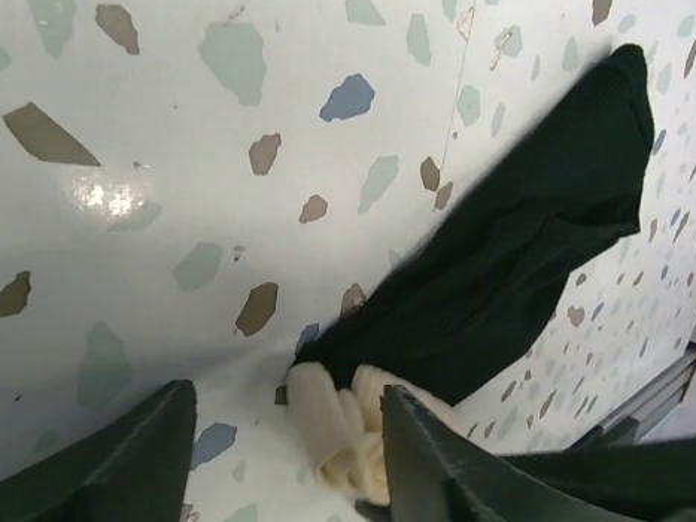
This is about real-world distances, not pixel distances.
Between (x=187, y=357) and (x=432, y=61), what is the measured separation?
0.110m

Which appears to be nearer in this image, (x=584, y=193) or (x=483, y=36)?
(x=483, y=36)

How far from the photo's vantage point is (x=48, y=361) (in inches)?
4.65

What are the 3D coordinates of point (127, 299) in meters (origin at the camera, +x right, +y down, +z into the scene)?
(-0.049, 0.009, 0.127)

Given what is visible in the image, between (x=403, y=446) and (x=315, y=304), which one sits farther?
(x=315, y=304)

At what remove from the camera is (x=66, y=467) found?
0.085 meters

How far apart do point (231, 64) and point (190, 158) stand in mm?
22

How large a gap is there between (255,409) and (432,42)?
0.119 metres

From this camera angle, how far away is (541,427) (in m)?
0.367

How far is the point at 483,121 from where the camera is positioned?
0.677 feet

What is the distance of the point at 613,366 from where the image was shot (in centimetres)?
44.0

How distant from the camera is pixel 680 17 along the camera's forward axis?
30.1 cm

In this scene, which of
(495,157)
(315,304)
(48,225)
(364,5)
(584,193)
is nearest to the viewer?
(48,225)

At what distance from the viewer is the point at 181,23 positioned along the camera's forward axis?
0.117 meters

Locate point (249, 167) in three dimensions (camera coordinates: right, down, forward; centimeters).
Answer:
(-2.4, -2.2, 14.1)

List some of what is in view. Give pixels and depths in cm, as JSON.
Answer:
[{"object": "underwear", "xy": [504, 279], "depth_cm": 22.9}, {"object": "table", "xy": [131, 87], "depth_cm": 11.4}]

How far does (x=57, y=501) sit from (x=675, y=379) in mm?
685

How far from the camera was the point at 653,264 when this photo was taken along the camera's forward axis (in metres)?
0.421
